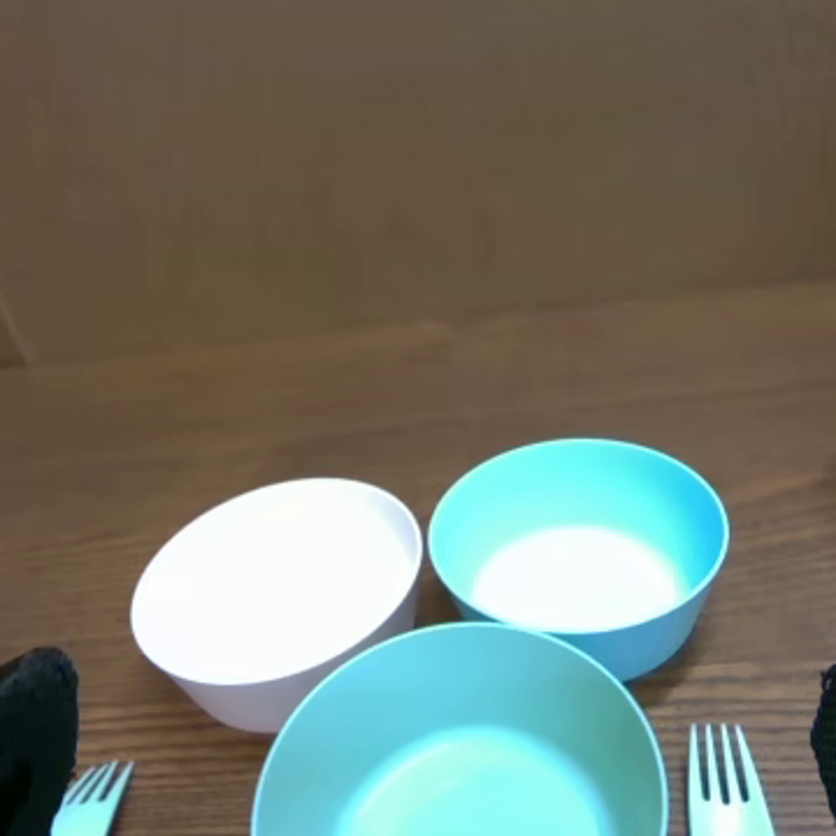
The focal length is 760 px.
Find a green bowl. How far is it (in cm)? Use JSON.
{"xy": [474, 732], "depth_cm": 27.3}
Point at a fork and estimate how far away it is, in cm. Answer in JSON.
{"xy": [716, 786], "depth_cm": 24.6}
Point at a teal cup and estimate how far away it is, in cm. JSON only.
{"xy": [581, 523], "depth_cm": 37.0}
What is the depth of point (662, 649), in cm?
28.4
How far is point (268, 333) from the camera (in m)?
0.63
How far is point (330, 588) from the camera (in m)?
0.36
